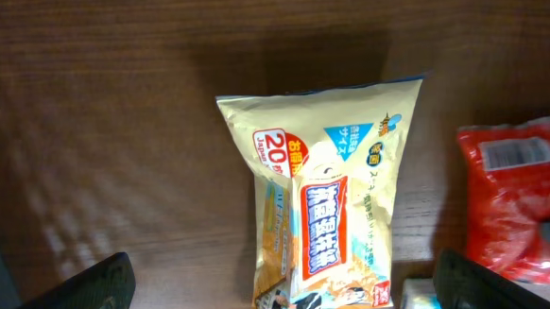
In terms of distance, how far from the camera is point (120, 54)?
0.23 m

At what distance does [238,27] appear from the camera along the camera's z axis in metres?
0.22

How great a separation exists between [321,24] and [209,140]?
0.12 m

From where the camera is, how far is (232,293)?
0.976 feet

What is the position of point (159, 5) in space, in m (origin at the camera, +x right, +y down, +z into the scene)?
(-0.081, -0.104, 0.218)

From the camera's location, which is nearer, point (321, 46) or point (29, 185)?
point (321, 46)

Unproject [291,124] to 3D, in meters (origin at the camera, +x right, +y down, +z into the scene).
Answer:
(0.010, -0.019, 0.190)

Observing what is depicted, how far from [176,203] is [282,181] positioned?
107 millimetres

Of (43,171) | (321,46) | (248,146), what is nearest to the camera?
(248,146)

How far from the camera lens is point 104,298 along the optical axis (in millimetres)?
82

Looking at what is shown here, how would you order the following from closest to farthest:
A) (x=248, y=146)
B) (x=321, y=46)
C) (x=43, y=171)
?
1. (x=248, y=146)
2. (x=321, y=46)
3. (x=43, y=171)

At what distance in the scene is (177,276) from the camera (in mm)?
293

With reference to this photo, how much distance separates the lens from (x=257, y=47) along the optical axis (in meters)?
0.23

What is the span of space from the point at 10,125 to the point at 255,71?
0.20m

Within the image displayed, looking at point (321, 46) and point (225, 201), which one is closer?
point (321, 46)

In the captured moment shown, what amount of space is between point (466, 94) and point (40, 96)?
12.94 inches

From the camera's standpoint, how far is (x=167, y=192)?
0.867 feet

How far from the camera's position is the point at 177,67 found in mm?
231

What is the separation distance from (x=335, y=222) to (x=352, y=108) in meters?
0.09

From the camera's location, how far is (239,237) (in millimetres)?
277

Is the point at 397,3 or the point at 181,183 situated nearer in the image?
the point at 397,3

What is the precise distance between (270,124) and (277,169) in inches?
1.22

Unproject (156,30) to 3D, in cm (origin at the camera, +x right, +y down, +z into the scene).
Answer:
(-8.5, -8.9, 22.4)
